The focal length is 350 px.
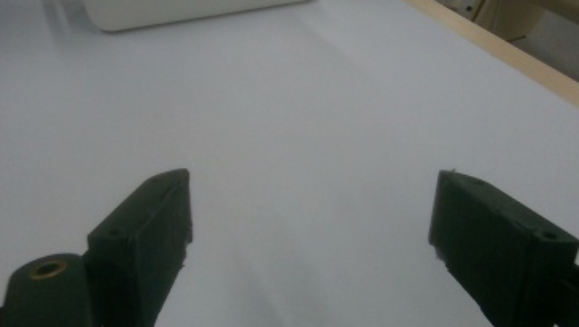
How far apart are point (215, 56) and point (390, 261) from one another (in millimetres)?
241

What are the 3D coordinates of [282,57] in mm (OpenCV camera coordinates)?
(-7, -103, 339)

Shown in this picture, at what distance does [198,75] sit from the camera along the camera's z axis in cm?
30.6

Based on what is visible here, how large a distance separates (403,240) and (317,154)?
0.278ft

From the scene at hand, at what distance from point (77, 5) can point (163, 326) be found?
0.357m

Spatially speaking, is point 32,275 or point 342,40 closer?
point 32,275

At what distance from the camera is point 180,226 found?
0.287 ft

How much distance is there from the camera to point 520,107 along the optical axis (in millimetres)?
327

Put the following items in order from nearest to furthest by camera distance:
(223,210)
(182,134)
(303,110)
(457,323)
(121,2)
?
(457,323) → (223,210) → (182,134) → (303,110) → (121,2)

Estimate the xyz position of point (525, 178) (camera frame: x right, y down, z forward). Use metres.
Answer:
(0.177, 0.011, 0.263)

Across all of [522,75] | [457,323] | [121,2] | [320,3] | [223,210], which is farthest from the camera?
[320,3]

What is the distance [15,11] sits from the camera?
0.339 metres

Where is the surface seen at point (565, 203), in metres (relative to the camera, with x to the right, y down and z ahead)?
(0.196, 0.029, 0.250)

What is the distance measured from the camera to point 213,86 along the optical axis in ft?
0.978

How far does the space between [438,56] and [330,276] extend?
0.288 meters

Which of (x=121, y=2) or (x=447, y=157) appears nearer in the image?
(x=447, y=157)

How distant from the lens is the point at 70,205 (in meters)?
0.206

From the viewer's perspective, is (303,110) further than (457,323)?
Yes

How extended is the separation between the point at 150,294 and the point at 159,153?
18.6 cm

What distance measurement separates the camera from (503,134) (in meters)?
0.297

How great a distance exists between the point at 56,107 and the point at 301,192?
0.199 m

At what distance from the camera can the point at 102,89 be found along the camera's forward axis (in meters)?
0.278

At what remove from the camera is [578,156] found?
0.942ft
